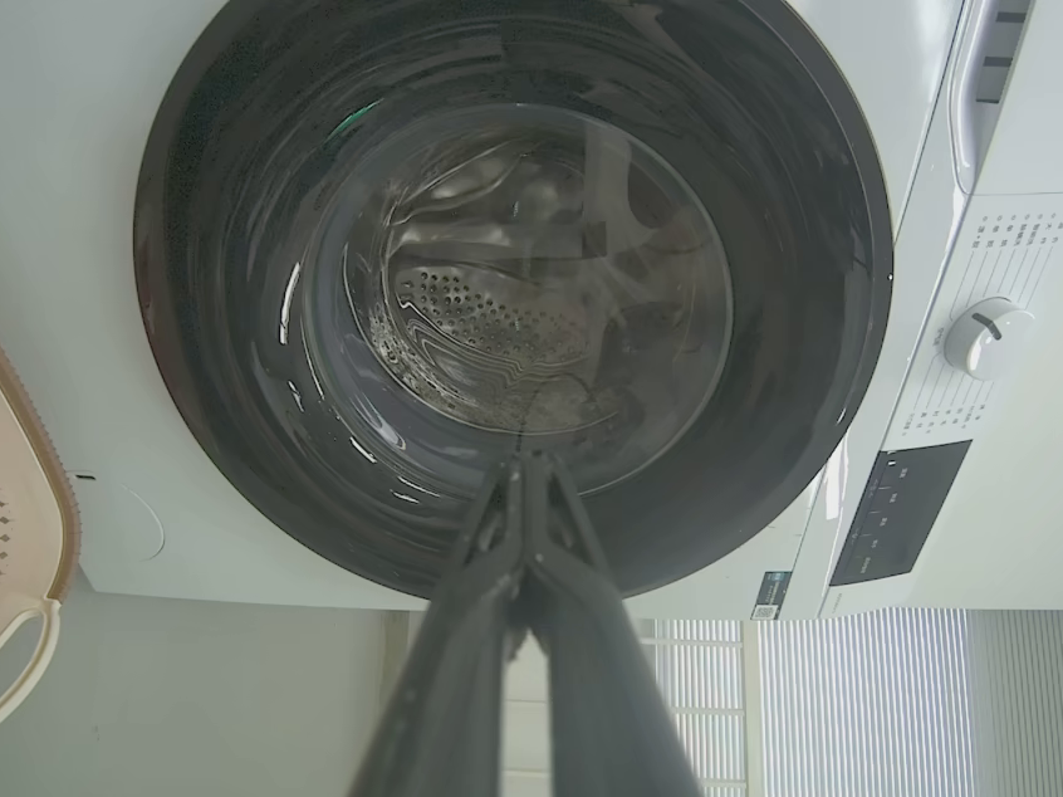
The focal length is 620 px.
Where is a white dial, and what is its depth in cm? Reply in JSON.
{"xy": [985, 341], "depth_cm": 43.8}
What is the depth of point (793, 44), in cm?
32.5
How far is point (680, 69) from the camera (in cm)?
34.1
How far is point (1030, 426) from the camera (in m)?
0.52
